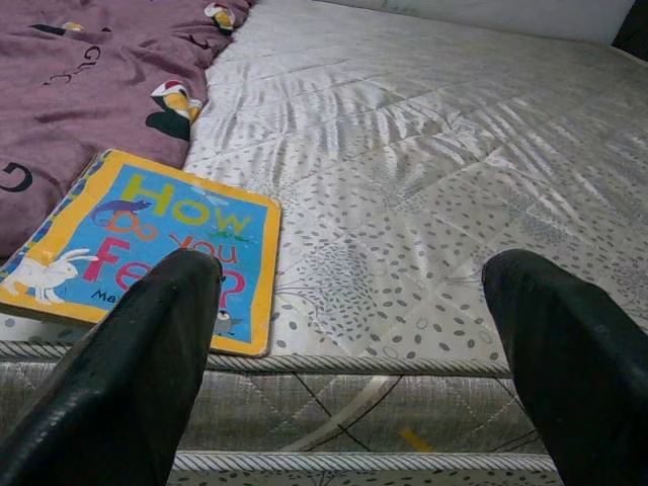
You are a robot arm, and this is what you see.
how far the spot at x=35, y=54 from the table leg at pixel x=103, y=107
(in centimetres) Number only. Not in this picture.
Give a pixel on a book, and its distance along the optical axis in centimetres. x=142, y=243, 30.3 cm
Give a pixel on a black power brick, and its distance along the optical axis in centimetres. Black power brick not found.
